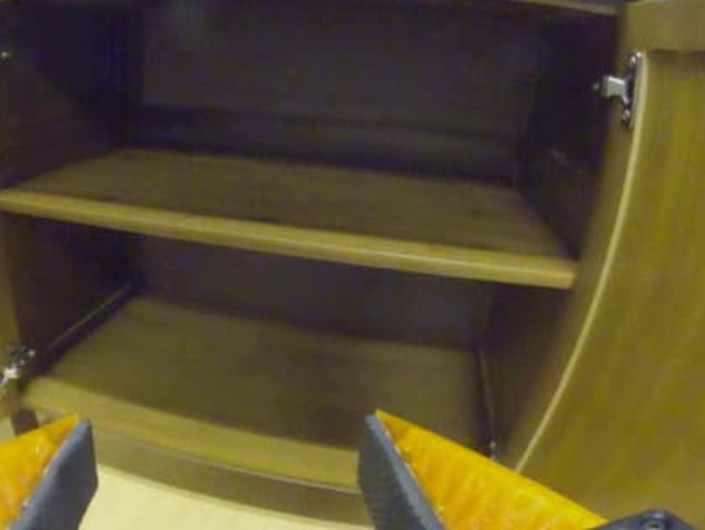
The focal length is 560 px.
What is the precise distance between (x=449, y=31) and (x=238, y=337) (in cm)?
57.4

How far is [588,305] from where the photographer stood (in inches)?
14.78

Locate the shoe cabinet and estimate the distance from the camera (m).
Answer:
(314, 14), 0.667 m

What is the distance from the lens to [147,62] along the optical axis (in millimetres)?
705

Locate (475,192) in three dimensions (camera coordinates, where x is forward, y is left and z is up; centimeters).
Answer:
(61.8, -14.5, 9.2)

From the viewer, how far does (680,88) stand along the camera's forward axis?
26.0cm

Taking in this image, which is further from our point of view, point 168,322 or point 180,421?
point 168,322

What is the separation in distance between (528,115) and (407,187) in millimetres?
233

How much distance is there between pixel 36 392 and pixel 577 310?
600 millimetres

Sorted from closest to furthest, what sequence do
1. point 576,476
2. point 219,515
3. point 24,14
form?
1. point 576,476
2. point 24,14
3. point 219,515

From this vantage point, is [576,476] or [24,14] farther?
[24,14]

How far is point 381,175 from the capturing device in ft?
2.141

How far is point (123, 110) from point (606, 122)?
63.4 cm

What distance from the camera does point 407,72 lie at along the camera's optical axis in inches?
27.31

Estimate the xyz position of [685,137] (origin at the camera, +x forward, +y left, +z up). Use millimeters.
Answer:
(261, -195, 73)

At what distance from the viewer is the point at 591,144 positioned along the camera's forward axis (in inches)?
15.66

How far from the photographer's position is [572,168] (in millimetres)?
455

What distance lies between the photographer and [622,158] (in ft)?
1.088
